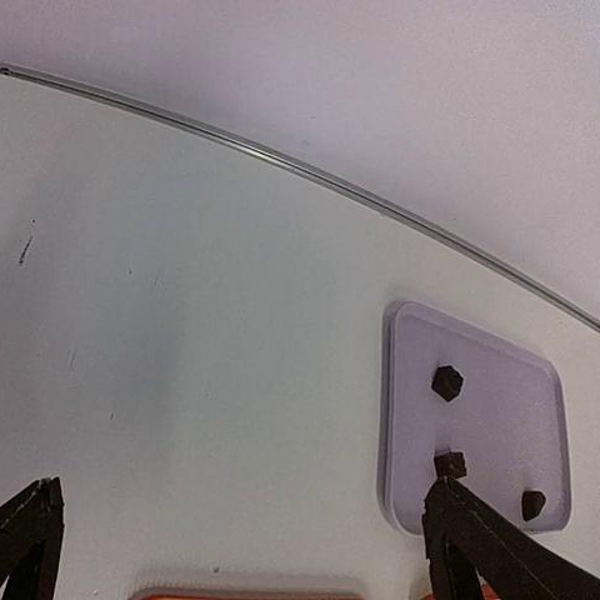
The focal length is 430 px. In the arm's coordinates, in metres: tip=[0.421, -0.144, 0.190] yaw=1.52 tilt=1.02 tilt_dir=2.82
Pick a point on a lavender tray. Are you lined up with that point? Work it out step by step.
Lavender tray: pixel (504, 419)
Going straight down, the gripper lands at: (127, 509)
Gap right in the image ≈ 0.381 m
Gap up in the image ≈ 0.075 m
Image right, in the arm's axes = (cos(yaw), sin(yaw)) = (cos(1.52), sin(1.52)) = (0.051, 0.999)
Image up, in the arm's axes = (-sin(yaw), cos(yaw)) = (-0.999, 0.051)
Move = gap right × image right + gap up × image up = 0.381 × (0.051, 0.999) + 0.075 × (-0.999, 0.051) = (-0.055, 0.384) m
New position = tip + move = (0.421, -0.144) + (-0.055, 0.384) = (0.366, 0.240) m
Distance to move = √((-0.055)² + 0.384²) = 0.388 m
Lined up (within 0.02 m)? 0.388 ≥ 0.02, so no
